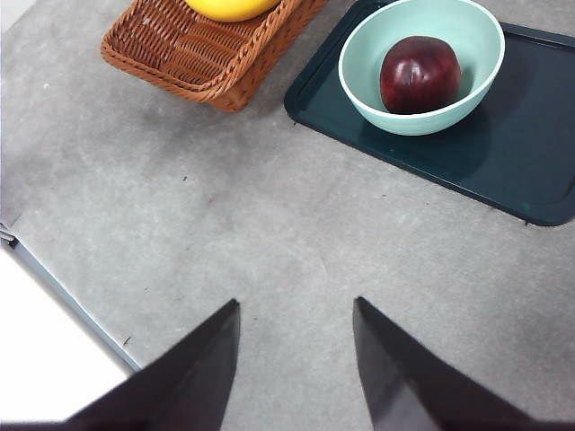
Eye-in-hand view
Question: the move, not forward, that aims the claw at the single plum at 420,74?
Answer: Right: 9.3 centimeters, up: 6.0 centimeters

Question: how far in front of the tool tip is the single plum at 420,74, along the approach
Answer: 21.7 centimeters

